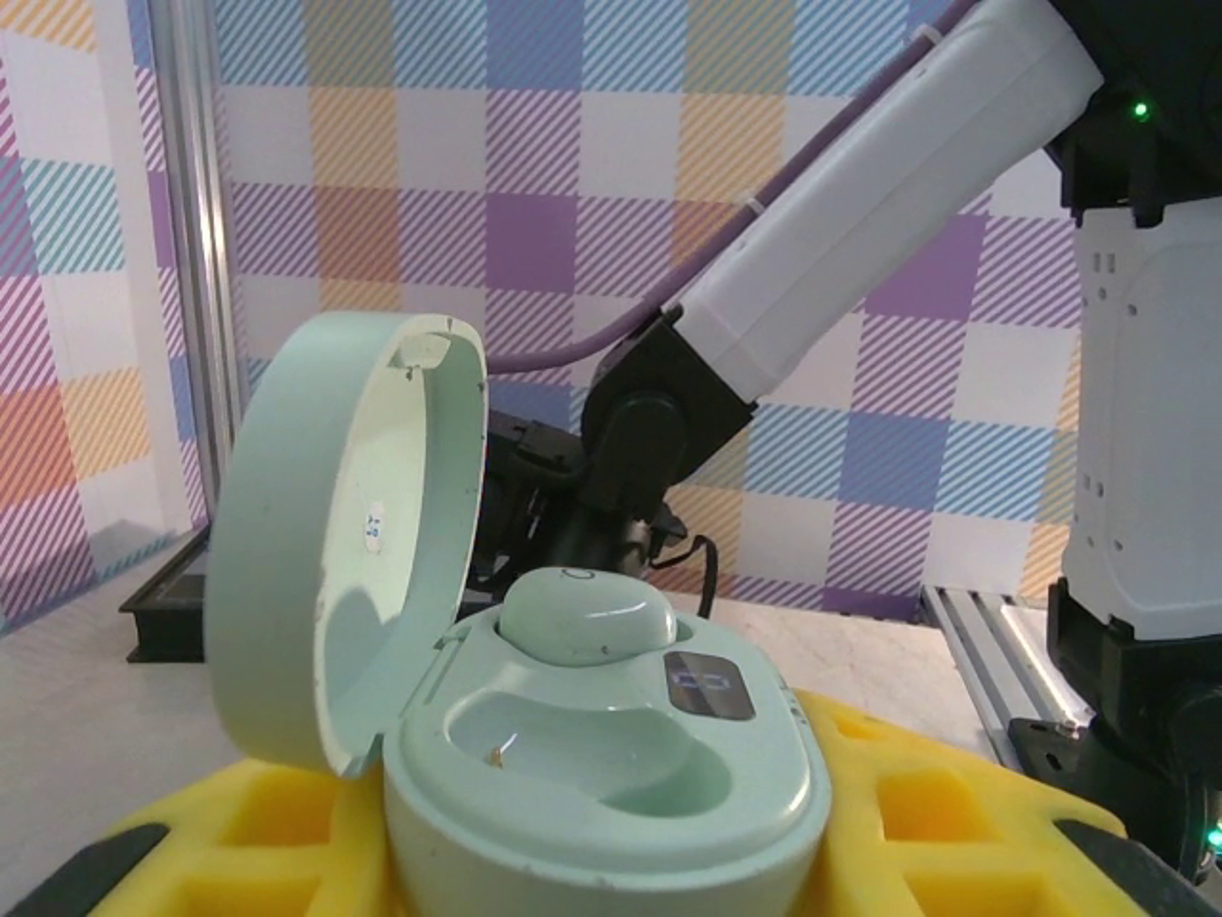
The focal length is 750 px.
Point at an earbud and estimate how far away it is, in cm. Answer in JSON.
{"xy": [575, 619], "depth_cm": 8.0}
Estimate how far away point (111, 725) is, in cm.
46.7
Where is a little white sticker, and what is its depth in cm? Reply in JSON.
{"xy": [375, 520], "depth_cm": 8.1}
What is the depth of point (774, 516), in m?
0.726
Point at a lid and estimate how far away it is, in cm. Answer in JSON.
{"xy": [287, 612], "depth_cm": 5.2}
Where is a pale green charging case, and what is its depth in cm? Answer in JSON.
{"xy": [554, 788], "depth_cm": 5.5}
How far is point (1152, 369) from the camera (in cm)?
30.2
